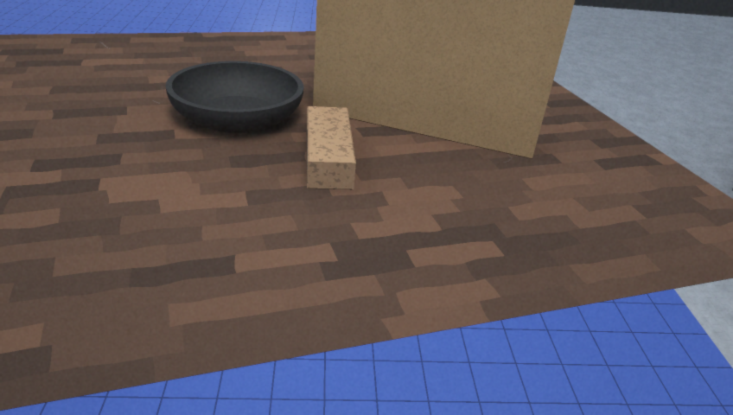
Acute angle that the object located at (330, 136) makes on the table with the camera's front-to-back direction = 8 deg
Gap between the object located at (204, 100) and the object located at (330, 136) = 0.7 cm
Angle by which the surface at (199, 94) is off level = 41 deg
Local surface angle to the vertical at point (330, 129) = 90 deg
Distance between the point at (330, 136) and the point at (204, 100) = 11.4 cm
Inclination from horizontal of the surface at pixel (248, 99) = 2 deg
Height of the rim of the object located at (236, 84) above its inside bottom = 1.9 cm
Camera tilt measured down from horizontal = 33 deg
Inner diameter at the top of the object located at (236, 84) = 7.9 cm
